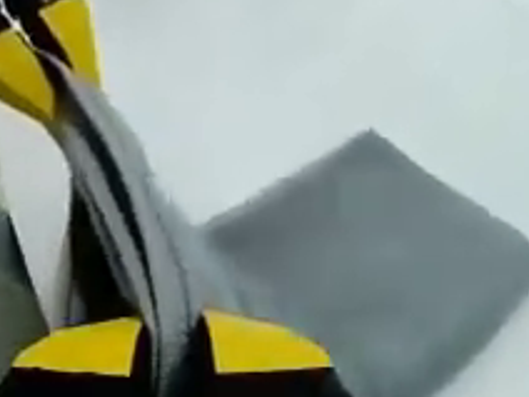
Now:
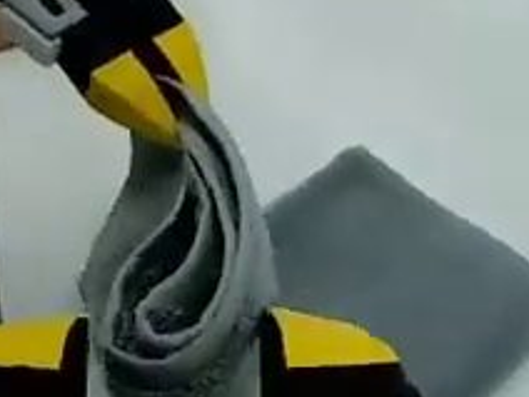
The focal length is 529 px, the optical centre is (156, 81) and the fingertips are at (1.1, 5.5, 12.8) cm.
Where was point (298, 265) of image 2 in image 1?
[314, 234]
